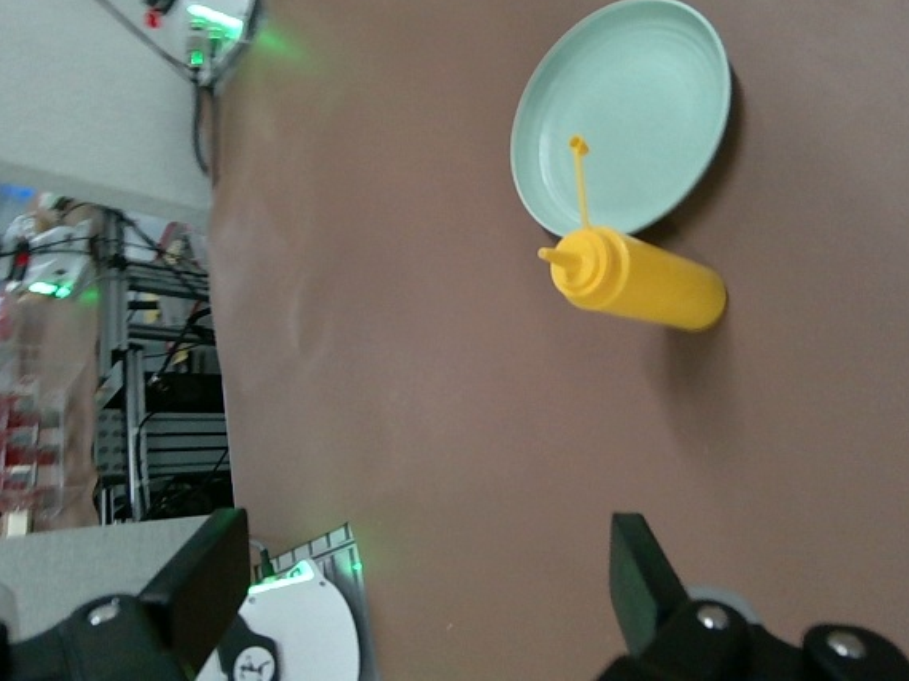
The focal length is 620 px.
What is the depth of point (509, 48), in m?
0.619
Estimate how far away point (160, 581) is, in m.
0.116
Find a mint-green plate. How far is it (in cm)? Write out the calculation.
Pixel: (637, 78)
Endpoints: (547, 229), (693, 10)
Apparent size = sqrt((693 - 547)^2 + (229 - 10)^2) = 263 px
Physical size: about 19.5 cm
Depth = focal length * physical size / apparent size = 620 * 19.5 / 263 = 46.0 cm
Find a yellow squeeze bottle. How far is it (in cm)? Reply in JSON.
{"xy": [605, 270], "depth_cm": 32.2}
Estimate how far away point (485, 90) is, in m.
0.634
